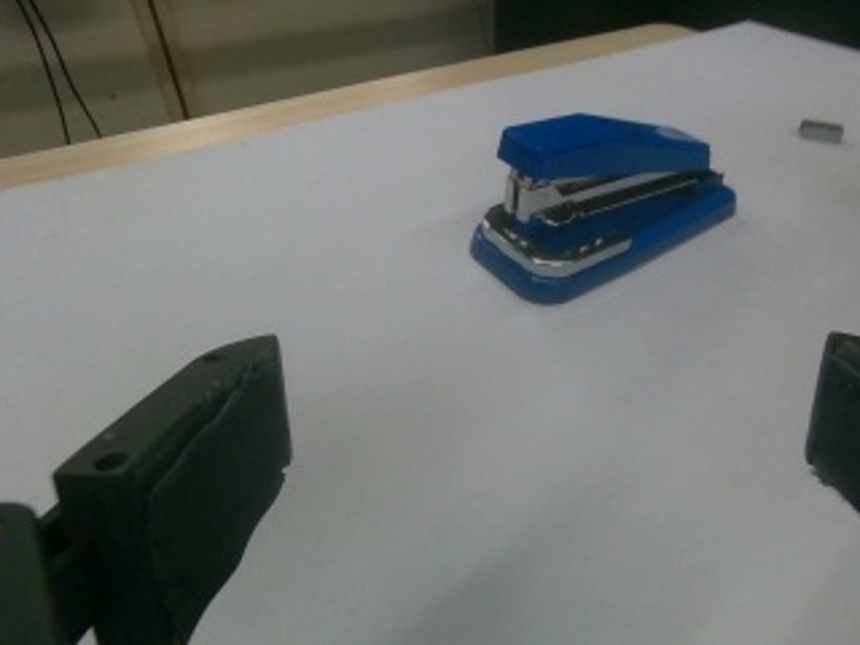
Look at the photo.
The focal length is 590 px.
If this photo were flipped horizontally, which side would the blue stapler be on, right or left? Left.
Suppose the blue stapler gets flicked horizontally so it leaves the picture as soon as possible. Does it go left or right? Right.
